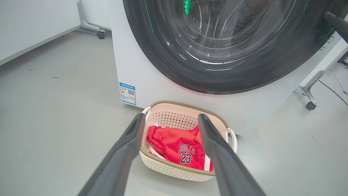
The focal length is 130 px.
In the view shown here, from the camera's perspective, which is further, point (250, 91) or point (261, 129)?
point (261, 129)

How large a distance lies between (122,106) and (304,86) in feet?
3.942

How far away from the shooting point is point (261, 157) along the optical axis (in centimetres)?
51.3

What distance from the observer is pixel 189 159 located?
382 millimetres

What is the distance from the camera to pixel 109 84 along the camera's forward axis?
1.947 feet

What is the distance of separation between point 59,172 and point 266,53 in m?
0.602

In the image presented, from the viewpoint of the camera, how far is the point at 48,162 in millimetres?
338

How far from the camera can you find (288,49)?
0.293 meters

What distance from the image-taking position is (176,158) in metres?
0.375

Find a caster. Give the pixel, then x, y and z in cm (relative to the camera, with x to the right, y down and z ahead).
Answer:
(310, 104), at (86.0, 0.3, 81.5)

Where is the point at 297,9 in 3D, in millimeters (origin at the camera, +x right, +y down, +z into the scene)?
(249, -194, 256)

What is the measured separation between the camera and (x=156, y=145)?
15.05 inches

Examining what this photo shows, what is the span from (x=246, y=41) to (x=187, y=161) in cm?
36.4

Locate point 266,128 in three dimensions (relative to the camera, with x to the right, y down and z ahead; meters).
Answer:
(0.440, 0.117, 0.630)

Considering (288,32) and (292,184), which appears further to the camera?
(292,184)

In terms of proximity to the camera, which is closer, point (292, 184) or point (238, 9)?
point (238, 9)

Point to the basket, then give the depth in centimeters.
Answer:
(185,170), 32.4 centimeters

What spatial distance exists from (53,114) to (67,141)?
12.2cm

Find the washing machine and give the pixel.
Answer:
(152, 81)

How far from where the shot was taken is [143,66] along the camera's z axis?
43.9 centimetres
